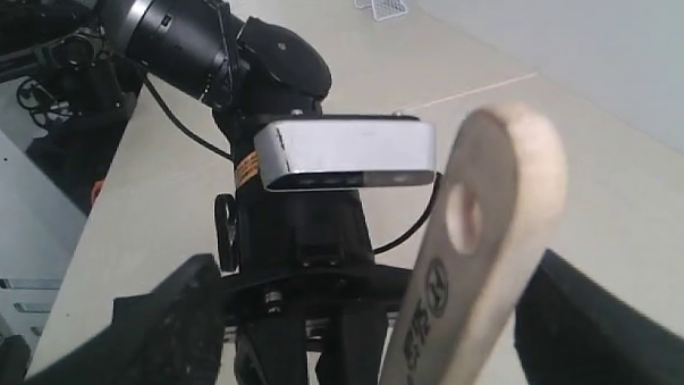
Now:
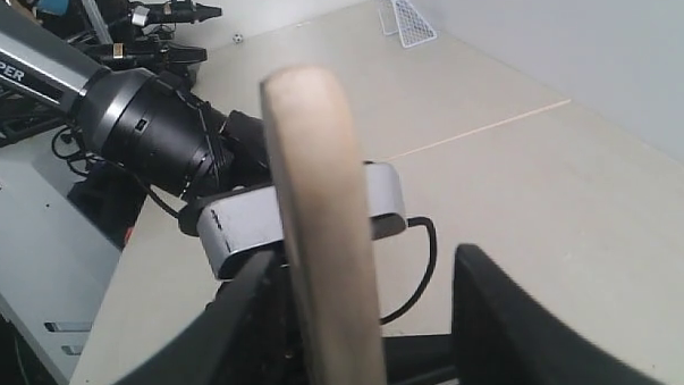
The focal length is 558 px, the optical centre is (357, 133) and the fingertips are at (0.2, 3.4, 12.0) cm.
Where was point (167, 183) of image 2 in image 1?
[188, 84]
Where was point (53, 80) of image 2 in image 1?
out of view
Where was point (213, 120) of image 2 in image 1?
[231, 25]
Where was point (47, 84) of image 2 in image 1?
out of view
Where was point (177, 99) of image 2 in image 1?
out of view
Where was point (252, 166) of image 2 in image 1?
[266, 79]
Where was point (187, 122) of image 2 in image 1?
[208, 22]
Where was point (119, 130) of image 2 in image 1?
[145, 25]
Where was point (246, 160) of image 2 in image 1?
[261, 72]
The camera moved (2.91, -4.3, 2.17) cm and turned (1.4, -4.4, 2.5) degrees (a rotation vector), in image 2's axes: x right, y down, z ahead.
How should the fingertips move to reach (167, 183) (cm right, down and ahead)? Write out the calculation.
Same point in image 1: (188, 84)
Lens distortion: small
Without the rotation = (188, 84) rotated by (-1.4, 4.4, -2.5) degrees = (232, 105)
Disparity in y = 105 - 183 = -78 px
Pixels from centre = 105 - 133 = -28 px
Depth = (focal length * move down - pixels from centre * move ahead) / disparity = (558 * (-4.3) - (-28) * 2.17) / (-78) = (-2399.4 - (-60.76)) / (-78) = -2338.64 / (-78) = 30.0 cm
Right of the camera = (x - centre x) * depth / focal length = (167 - 357) * 30.0 / 558 = -10.2 cm
Down from the camera = (y - centre y) * depth / focal length = (183 - 133) * 30.0 / 558 = 2.7 cm
Offset = (right, down, depth) - fingertips = (-10.2, 2.7, 30.0) - (0.2, 3.4, 12.0) = (-10.4, -0.7, 18.0) cm
Would the fingertips close on that exact spot? no
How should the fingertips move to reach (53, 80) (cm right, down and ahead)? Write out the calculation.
Same point in image 1: out of view, so can't triangulate
Estimated depth ~ 29.1 cm
Right of the camera ~ -15.7 cm
Down from the camera ~ -2.8 cm
Offset = (right, down, depth) - fingertips = (-15.7, -2.8, 29.1) - (0.2, 3.4, 12.0) = (-15.9, -6.2, 17.1) cm
Would the fingertips close on that exact spot? no
